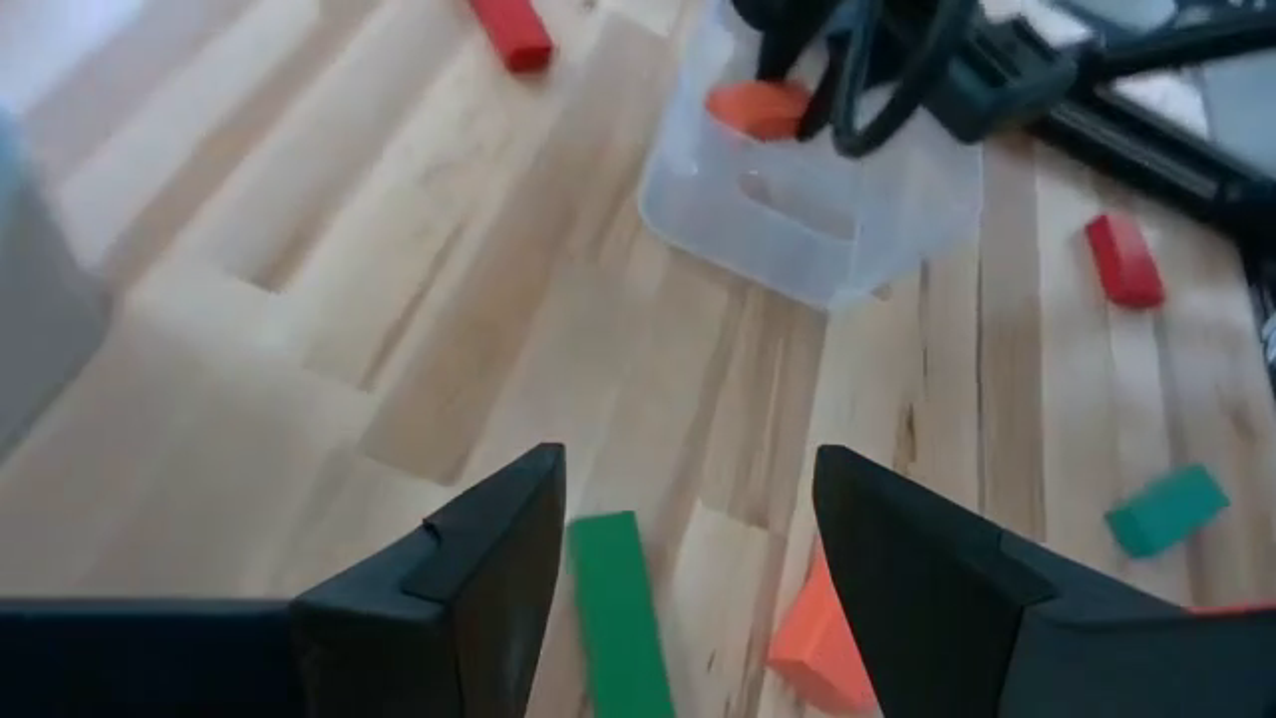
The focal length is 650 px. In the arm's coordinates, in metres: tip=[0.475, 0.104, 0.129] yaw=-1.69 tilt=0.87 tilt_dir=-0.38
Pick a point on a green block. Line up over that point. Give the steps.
Green block: at (621, 623)
Spot straight below the gripper: (560, 595)
Offset right in the image ≈ 0.019 m
Offset up in the image ≈ -0.010 m
Image right, in the arm's axes = (cos(yaw), sin(yaw)) = (cos(-1.69), sin(-1.69)) = (-0.119, -0.993)
Image up, in the arm's axes = (-sin(yaw), cos(yaw)) = (0.993, -0.119)
Move = offset right × image right + offset up × image up = 0.019 × (-0.119, -0.993) + (-0.010) × (0.993, -0.119) = (-0.012, -0.018) m
Goal = tip + move = (0.475, 0.104) + (-0.012, -0.018) = (0.463, 0.086) m
Distance to move = √((-0.012)² + (-0.018)²) = 0.022 m
Lined up already (within 0.02 m)? 0.022 ≥ 0.02, so no
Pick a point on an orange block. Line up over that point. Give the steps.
Orange block: at (818, 637)
Spot straight below the gripper: (560, 595)
Offset right in the image ≈ 0.086 m
Offset up in the image ≈ -0.015 m
Image right, in the arm's axes = (cos(yaw), sin(yaw)) = (cos(-1.69), sin(-1.69)) = (-0.119, -0.993)
Image up, in the arm's axes = (-sin(yaw), cos(yaw)) = (0.993, -0.119)
Move = offset right × image right + offset up × image up = 0.086 × (-0.119, -0.993) + (-0.015) × (0.993, -0.119) = (-0.025, -0.084) m
Goal = tip + move = (0.475, 0.104) + (-0.025, -0.084) = (0.450, 0.020) m
Distance to move = √((-0.025)² + (-0.084)²) = 0.088 m
Lined up already (within 0.02 m)? 0.088 ≥ 0.02, so no
